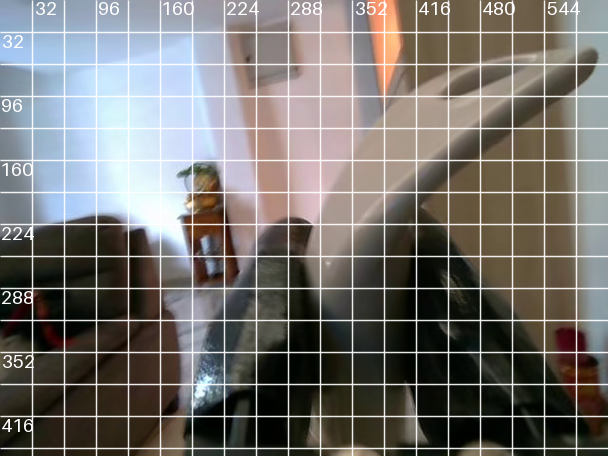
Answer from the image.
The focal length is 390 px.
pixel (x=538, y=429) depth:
6 centimeters.
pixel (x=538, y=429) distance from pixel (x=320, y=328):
4 centimeters.
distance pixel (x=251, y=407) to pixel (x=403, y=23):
121 centimeters.
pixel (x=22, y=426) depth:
91 centimeters.
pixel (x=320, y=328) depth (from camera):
7 centimeters.
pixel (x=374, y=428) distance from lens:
8 centimeters.
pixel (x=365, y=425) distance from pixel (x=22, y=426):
116 centimeters.
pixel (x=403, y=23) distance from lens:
108 centimeters.
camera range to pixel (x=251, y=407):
8 centimeters.
